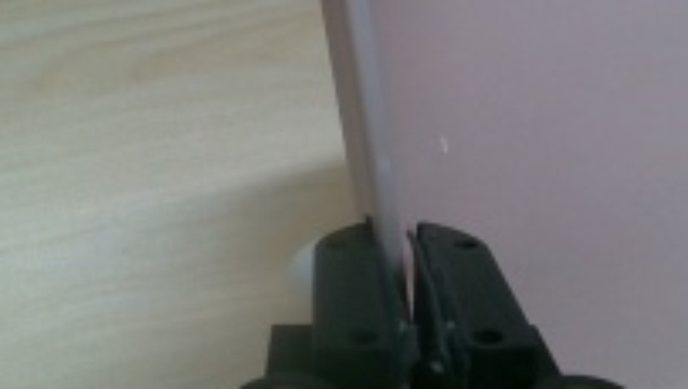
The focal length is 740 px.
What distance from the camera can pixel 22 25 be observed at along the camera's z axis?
0.256 metres

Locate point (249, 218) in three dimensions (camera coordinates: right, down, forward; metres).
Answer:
(-0.034, 0.009, 0.264)

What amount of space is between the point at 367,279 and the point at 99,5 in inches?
8.15

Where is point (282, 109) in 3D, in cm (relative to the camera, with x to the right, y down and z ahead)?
(-2.3, -3.1, 27.4)

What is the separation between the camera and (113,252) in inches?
9.86

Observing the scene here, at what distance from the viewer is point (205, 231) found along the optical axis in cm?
26.0

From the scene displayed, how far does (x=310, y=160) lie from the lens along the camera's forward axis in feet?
0.898

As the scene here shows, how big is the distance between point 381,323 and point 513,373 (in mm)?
16

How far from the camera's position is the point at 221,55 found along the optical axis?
0.272 metres

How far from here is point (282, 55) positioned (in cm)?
27.8

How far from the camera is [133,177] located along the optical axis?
0.842 feet

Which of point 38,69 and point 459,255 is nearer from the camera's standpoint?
point 459,255

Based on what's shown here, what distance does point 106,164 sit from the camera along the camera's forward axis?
0.837ft

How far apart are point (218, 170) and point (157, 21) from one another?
58 millimetres

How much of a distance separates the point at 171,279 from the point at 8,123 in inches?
3.01

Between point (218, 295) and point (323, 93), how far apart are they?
0.280 ft

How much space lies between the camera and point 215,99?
0.882 feet

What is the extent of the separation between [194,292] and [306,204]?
0.051 m

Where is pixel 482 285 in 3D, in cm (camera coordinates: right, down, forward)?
(1.7, 1.2, 9.2)
